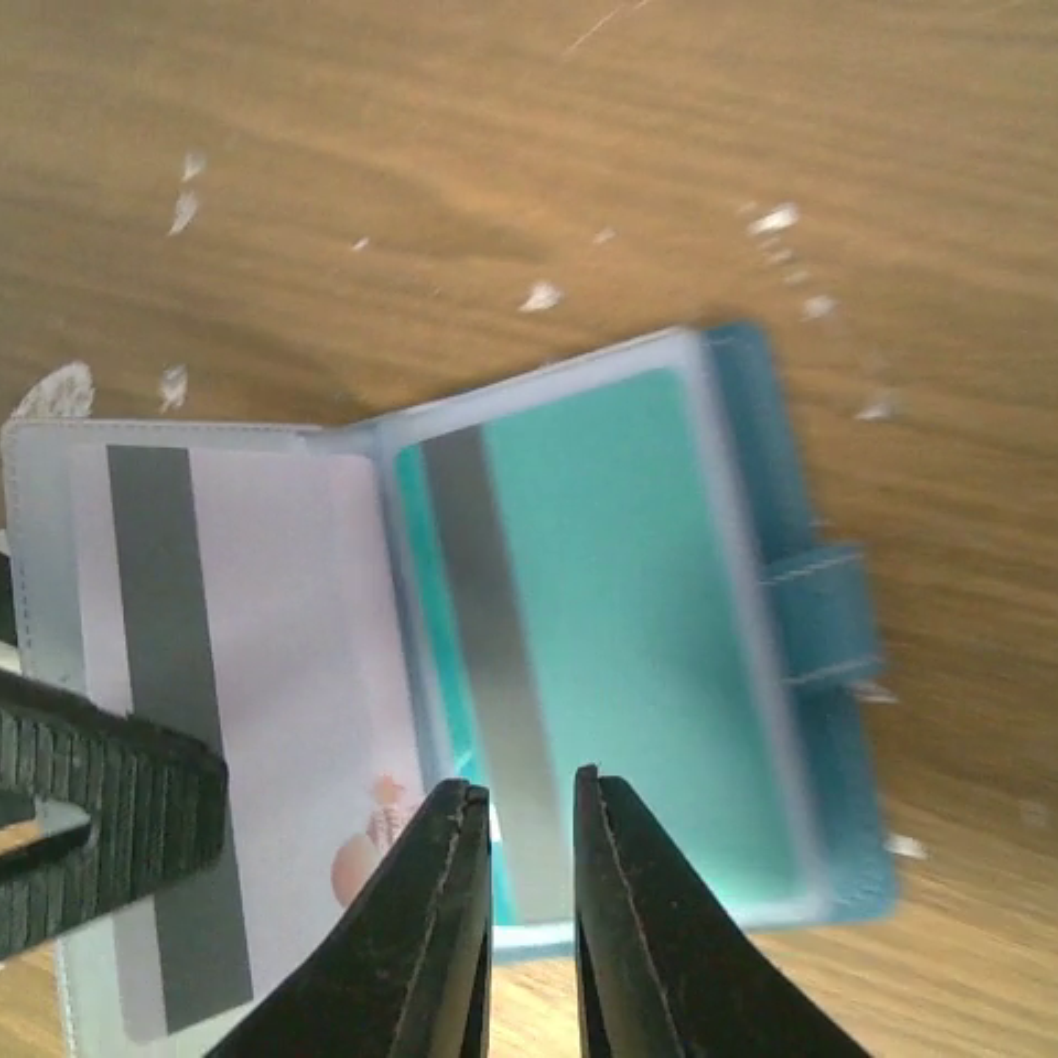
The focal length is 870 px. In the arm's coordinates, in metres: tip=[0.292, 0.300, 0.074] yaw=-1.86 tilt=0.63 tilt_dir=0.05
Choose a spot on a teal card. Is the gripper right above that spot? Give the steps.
Teal card: pixel (635, 640)
Spot straight below the gripper: (600, 770)
Error right in the image ≈ 0.006 m
Error up in the image ≈ 0.021 m
Image right, in the arm's axes = (cos(yaw), sin(yaw)) = (cos(-1.86), sin(-1.86)) = (-0.285, -0.958)
Image up, in the arm's axes = (-sin(yaw), cos(yaw)) = (0.958, -0.285)
Move = error right * image right + error up * image up = 0.006 * (-0.285, -0.958) + 0.021 * (0.958, -0.285) = (0.018, -0.012) m
Goal = tip + move = (0.292, 0.300) + (0.018, -0.012) = (0.310, 0.288) m
Length of the move = sqrt(0.018^2 + (-0.012)^2) = 0.022 m
Lined up (within 0.02 m)? 0.022 >= 0.02, so no
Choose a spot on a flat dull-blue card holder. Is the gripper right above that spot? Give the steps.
Flat dull-blue card holder: pixel (823, 662)
Spot straight below the gripper: (600, 770)
Error right in the image ≈ 0.036 m
Error up in the image ≈ 0.017 m
Image right, in the arm's axes = (cos(yaw), sin(yaw)) = (cos(-1.86), sin(-1.86)) = (-0.285, -0.958)
Image up, in the arm's axes = (-sin(yaw), cos(yaw)) = (0.958, -0.285)
Move = error right * image right + error up * image up = 0.036 * (-0.285, -0.958) + 0.017 * (0.958, -0.285) = (0.006, -0.039) m
Goal = tip + move = (0.292, 0.300) + (0.006, -0.039) = (0.298, 0.261) m
Length of the move = sqrt(0.006^2 + (-0.039)^2) = 0.039 m
Lined up (within 0.02 m)? 0.039 >= 0.02, so no
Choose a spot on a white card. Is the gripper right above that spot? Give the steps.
White card: pixel (294, 662)
Spot straight below the gripper: (600, 770)
Error right in the image ≈ -0.043 m
Error up in the image ≈ 0.018 m
Image right, in the arm's axes = (cos(yaw), sin(yaw)) = (cos(-1.86), sin(-1.86)) = (-0.285, -0.958)
Image up, in the arm's axes = (-sin(yaw), cos(yaw)) = (0.958, -0.285)
Move = error right * image right + error up * image up = -0.043 * (-0.285, -0.958) + 0.018 * (0.958, -0.285) = (0.029, 0.036) m
Goal = tip + move = (0.292, 0.300) + (0.029, 0.036) = (0.321, 0.336) m
Length of the move = sqrt(0.029^2 + 0.036^2) = 0.046 m
Lined up (within 0.02 m)? 0.046 >= 0.02, so no
